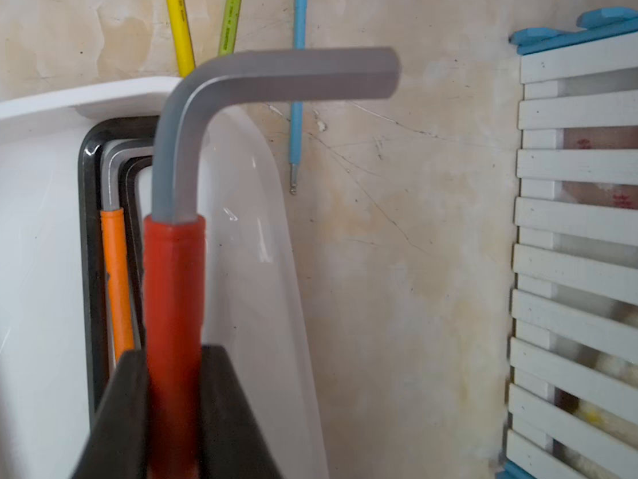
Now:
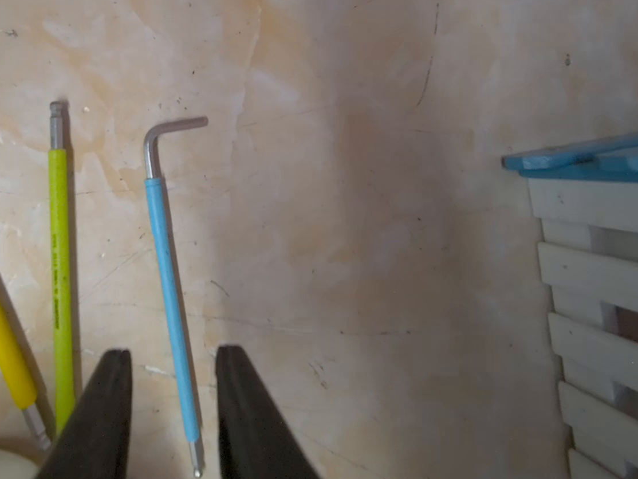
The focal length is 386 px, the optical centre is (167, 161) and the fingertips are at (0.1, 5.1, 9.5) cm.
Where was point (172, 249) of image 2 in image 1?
[305, 22]
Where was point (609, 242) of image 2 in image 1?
[569, 89]
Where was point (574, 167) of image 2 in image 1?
[557, 38]
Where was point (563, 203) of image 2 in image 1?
[544, 67]
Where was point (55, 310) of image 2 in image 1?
[225, 36]
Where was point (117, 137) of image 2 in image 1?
out of view
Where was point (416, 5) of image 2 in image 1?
out of view
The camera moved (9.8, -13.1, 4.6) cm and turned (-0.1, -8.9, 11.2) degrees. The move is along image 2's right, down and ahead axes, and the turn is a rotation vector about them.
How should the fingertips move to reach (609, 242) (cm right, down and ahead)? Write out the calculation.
Same point in image 1: (569, 89)
Lens distortion: small
Corrected for the turn = (569, 89) rotated by (0.1, 8.9, -11.2) degrees = (691, -26)
Parallax in y = -26 - 242 = -268 px
Pixels from centre = -26 - 161 = -187 px
Depth = (focal length * move down - pixels from centre * move ahead) / parallax = (386 * (-13.1) - (-187) * 4.6) / (-268) = (-5056.6 - (-860.2)) / (-268) = -4196.4 / (-268) = 15.7 cm
Right of the camera ~ 18.1 cm
Down from the camera ~ 3.1 cm
Offset = (right, down, depth) - fingertips = (18.1, 3.1, 15.7) - (0.1, 5.1, 9.5) = (18.0, -2.0, 6.2) cm
Between the fingers? no
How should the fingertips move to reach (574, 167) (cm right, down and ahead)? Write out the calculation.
Same point in image 1: (557, 38)
Lens distortion: small
Corrected for the turn = (557, 38) rotated by (0.1, 8.9, -11.2) degrees = (661, -81)
Parallax in y = -81 - 167 = -248 px
Pixels from centre = -81 - 161 = -242 px
Depth = (focal length * move down - pixels from centre * move ahead) / parallax = (386 * (-13.1) - (-242) * 4.6) / (-248) = (-5056.6 - (-1113.2)) / (-248) = -3943.4 / (-248) = 15.9 cm
Right of the camera = (x - centre x) * depth / focal length = (574 - 167) * 15.9 / 386 = 16.8 cm
Down from the camera = (y - centre y) * depth / focal length = (167 - 161) * 15.9 / 386 = 0.2 cm
Offset = (right, down, depth) - fingertips = (16.8, 0.2, 15.9) - (0.1, 5.1, 9.5) = (16.7, -4.9, 6.4) cm
Between the fingers? no
